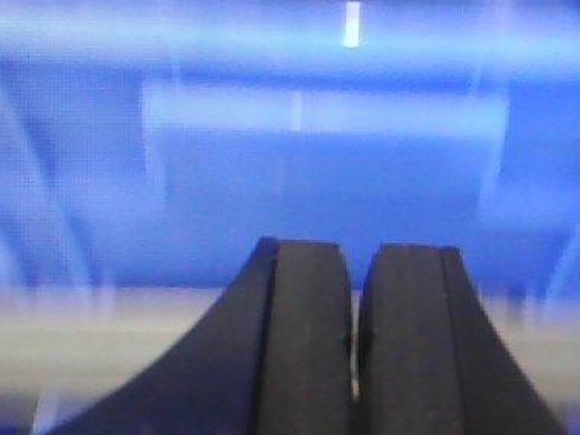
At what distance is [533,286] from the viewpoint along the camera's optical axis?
0.317m

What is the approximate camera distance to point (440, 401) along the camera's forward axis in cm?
8.5

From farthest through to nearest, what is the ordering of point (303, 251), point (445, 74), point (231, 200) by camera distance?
point (231, 200), point (445, 74), point (303, 251)

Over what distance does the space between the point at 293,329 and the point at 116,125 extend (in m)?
0.171

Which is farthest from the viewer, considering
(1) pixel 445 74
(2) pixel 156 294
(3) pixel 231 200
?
(2) pixel 156 294

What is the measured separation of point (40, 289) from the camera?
1.080 feet

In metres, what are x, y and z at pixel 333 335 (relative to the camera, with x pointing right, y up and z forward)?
(0.005, -0.015, 0.097)

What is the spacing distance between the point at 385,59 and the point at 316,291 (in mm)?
130

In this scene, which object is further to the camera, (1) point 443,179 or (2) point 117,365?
(2) point 117,365

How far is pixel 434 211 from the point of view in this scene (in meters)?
0.278

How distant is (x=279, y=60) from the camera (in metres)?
0.220

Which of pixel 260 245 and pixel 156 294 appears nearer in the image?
pixel 260 245

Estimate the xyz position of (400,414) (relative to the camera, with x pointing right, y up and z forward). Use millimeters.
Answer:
(12, -21, 84)

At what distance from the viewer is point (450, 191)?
248 mm

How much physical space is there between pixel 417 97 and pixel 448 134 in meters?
0.015

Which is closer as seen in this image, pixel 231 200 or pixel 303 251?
pixel 303 251

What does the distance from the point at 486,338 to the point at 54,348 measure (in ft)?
0.904

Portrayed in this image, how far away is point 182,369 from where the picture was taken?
86 millimetres

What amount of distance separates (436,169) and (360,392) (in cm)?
16.0

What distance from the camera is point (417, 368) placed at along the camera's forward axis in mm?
90

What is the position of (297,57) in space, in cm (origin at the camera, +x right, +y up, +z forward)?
(0.2, 4.7, 21.9)

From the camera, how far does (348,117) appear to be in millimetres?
233
